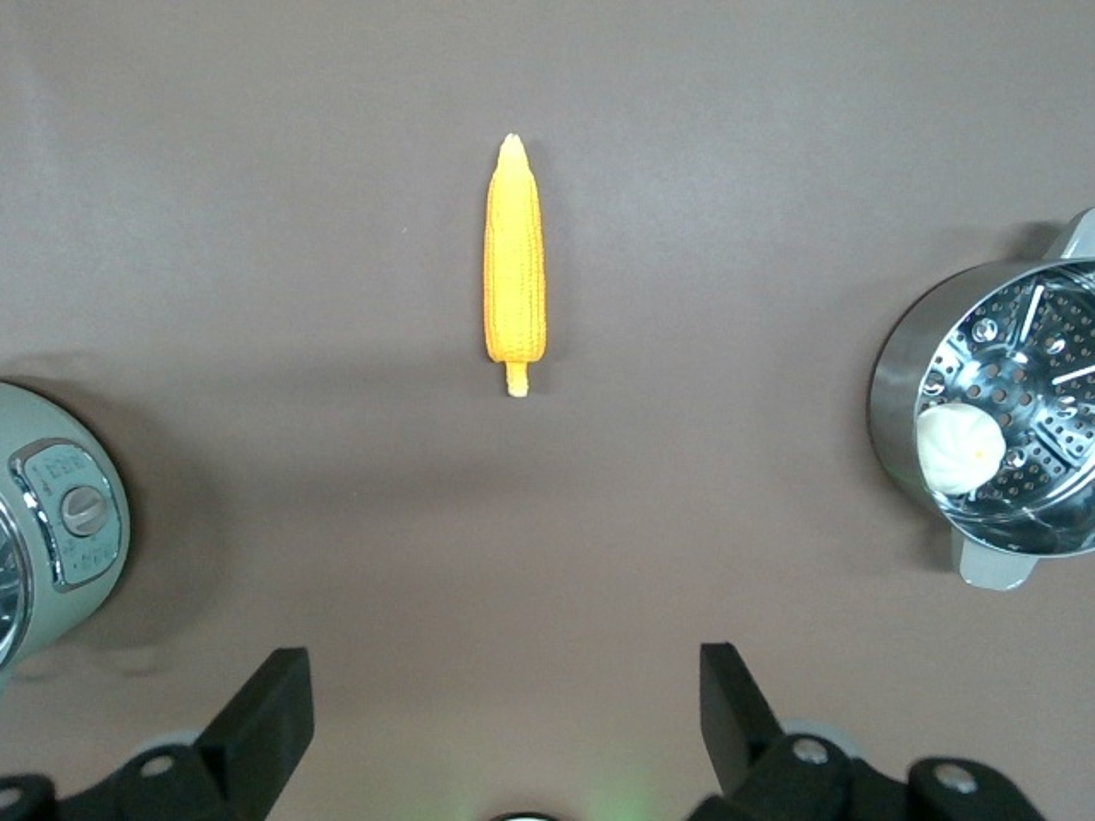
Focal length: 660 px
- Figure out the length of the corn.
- 8.3 in
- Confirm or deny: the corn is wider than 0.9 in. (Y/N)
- Y
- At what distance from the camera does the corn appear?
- 21.0 in
